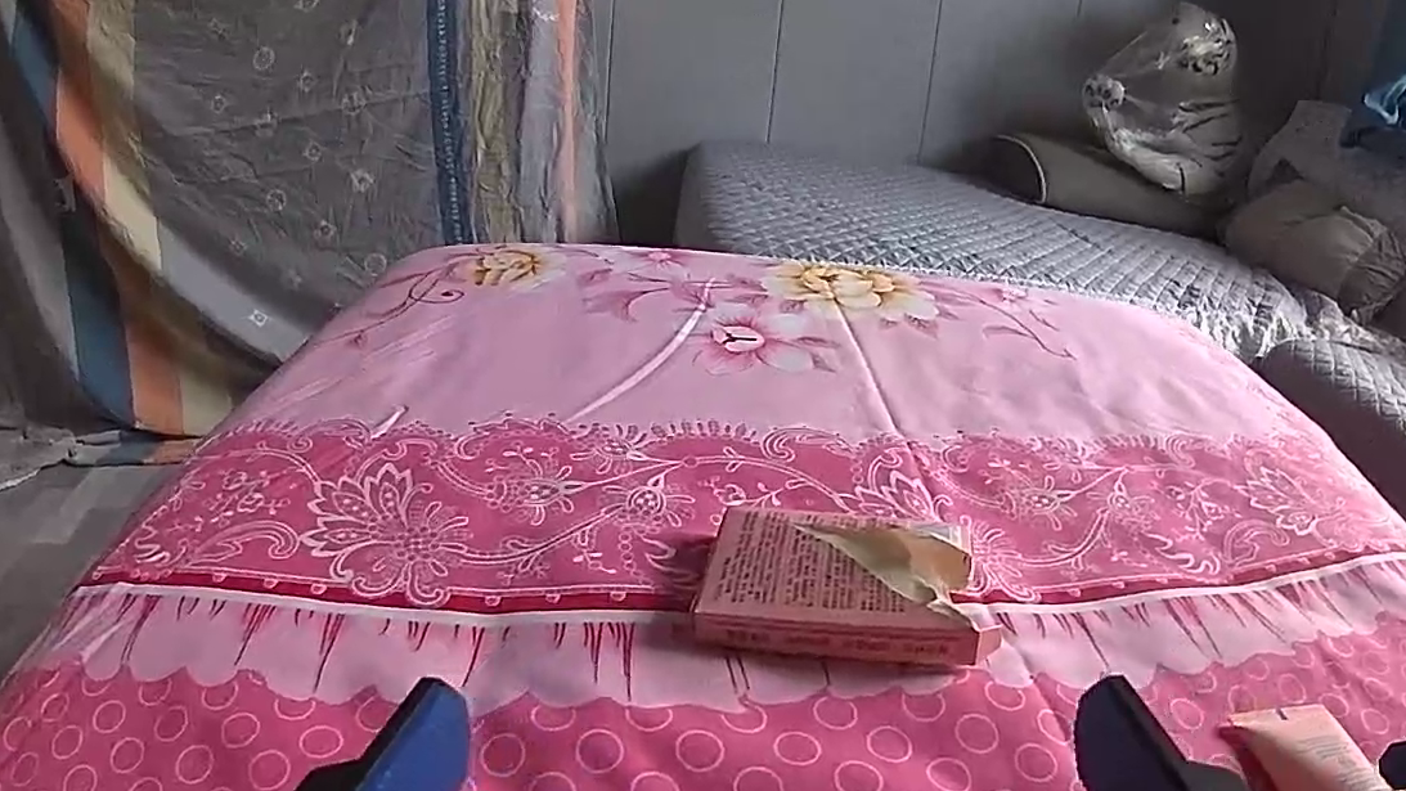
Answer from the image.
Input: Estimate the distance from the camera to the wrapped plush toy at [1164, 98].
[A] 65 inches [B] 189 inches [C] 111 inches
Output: A
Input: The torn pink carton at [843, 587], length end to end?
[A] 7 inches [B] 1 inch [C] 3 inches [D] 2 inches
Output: C
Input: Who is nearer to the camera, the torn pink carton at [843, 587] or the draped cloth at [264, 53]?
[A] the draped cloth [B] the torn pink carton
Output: B
